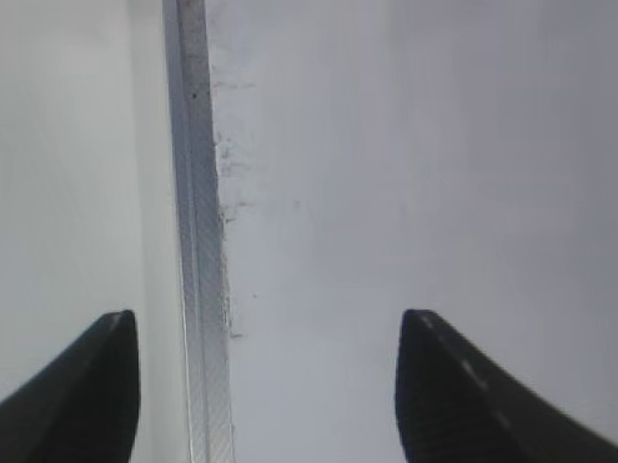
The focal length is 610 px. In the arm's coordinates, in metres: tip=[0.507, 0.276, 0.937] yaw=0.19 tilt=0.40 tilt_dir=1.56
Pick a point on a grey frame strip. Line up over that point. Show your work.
Grey frame strip: pixel (205, 325)
Going straight down, the gripper lands at: (237, 276)
Offset right in the picture ≈ -0.013 m
Offset up in the picture ≈ -0.020 m
Picture right, in the arm's axes = (cos(yaw), sin(yaw)) = (cos(0.19), sin(0.19)) = (0.982, 0.189)
Picture up, in the arm's axes = (-sin(yaw), cos(yaw)) = (-0.189, 0.982)
Move = offset right × picture right + offset up × picture up = -0.013 × (0.982, 0.189) + (-0.020) × (-0.189, 0.982) = (-0.009, -0.022) m
Goal = tip + move = (0.507, 0.276) + (-0.009, -0.022) = (0.498, 0.254) m
Distance to move = √((-0.009)² + (-0.022)²) = 0.024 m
Lined up to begin with (within 0.02 m)? 0.024 ≥ 0.02, so no
